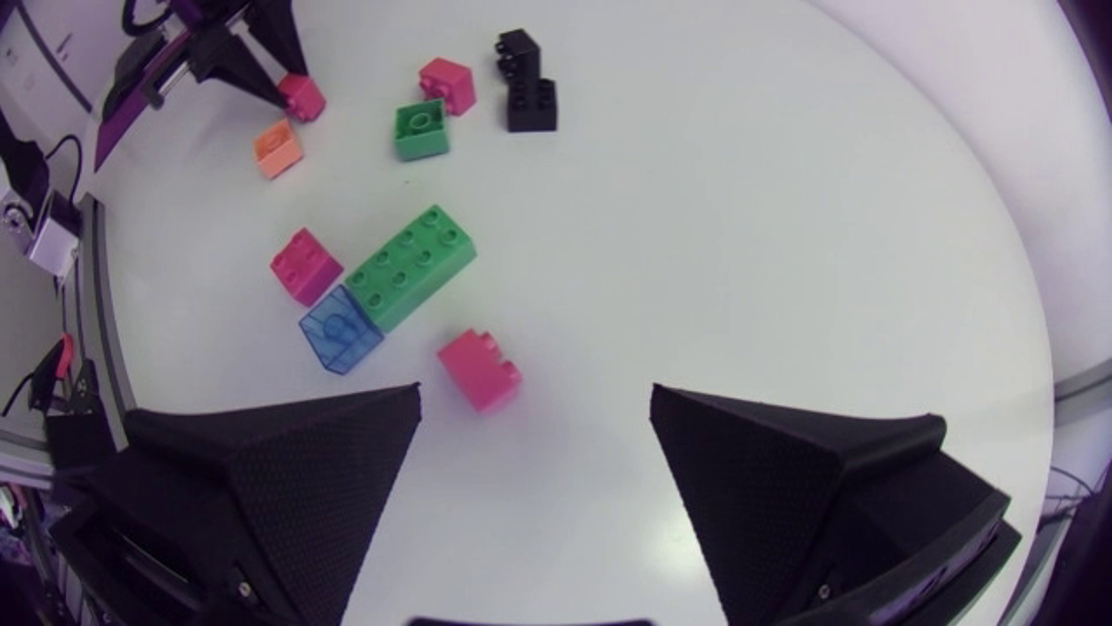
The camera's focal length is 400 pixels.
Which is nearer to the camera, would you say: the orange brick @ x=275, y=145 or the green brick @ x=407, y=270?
the green brick

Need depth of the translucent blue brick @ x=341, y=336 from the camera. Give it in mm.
approx. 173 millimeters

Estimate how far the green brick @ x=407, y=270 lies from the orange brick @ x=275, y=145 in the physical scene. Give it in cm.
approx. 15.8 centimeters

